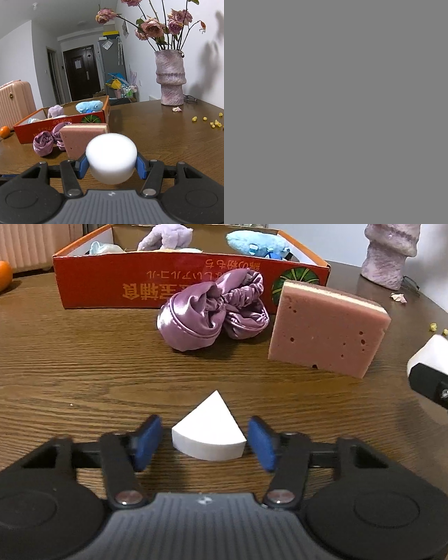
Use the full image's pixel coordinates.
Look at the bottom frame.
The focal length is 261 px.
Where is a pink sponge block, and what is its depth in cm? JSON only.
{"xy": [325, 331], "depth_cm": 20.5}
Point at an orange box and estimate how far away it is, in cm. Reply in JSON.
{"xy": [172, 278], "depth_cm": 27.5}
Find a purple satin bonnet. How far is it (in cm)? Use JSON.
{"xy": [213, 311], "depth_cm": 22.6}
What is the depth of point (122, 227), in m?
0.432
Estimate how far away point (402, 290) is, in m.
0.491
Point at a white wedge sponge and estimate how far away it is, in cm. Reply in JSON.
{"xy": [209, 434], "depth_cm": 14.5}
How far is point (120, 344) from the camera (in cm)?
24.3
